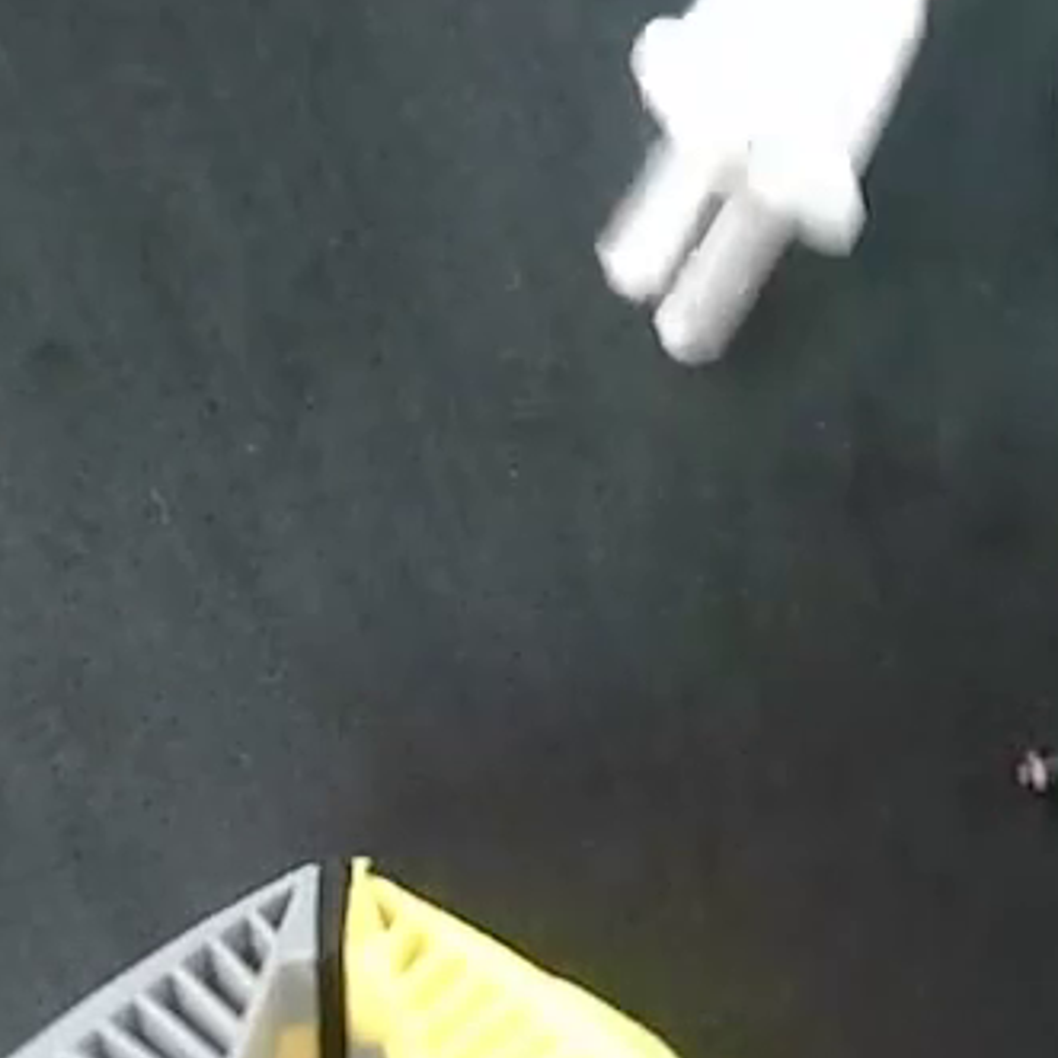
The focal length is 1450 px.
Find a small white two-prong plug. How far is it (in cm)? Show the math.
Location: (762, 129)
Opposite edges: (641, 95), (863, 166)
Apparent size = sqrt((863 - 641)^2 + (166 - 95)^2) = 233 px
Physical size ≈ 2.0 cm
Distance from the camera = focal length * physical size / apparent size = 1450 * 2.0 / 233 = 12.4 cm
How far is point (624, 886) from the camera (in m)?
0.131
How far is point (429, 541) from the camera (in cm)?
13.5
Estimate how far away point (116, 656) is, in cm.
13.8
